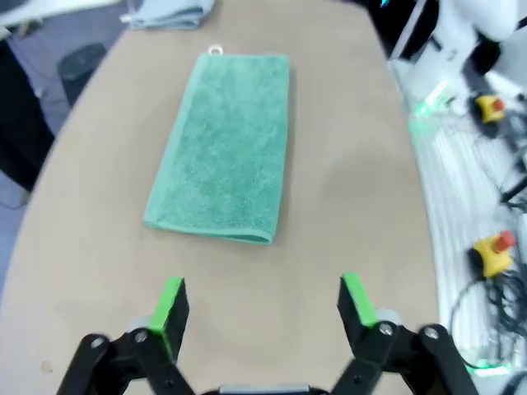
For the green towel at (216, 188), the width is 171 mm.
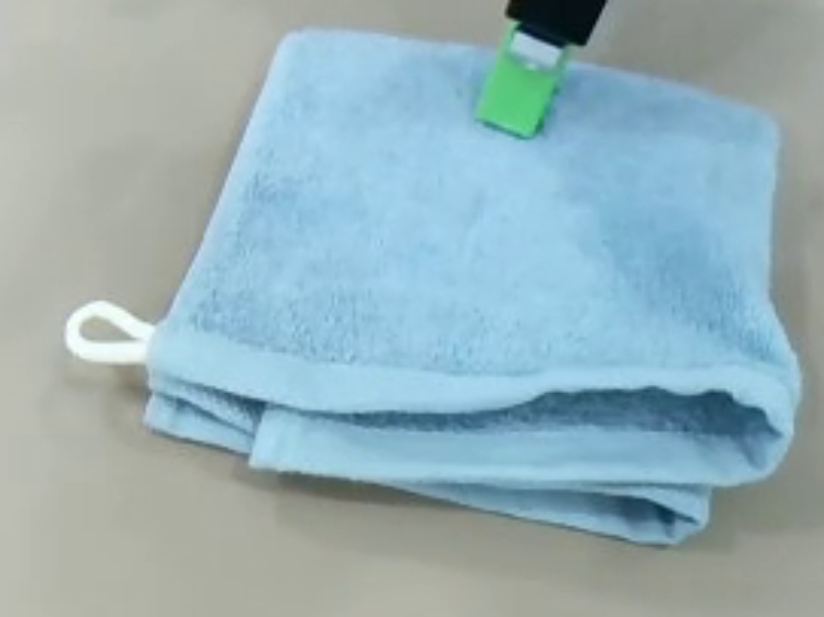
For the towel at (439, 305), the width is 192 mm.
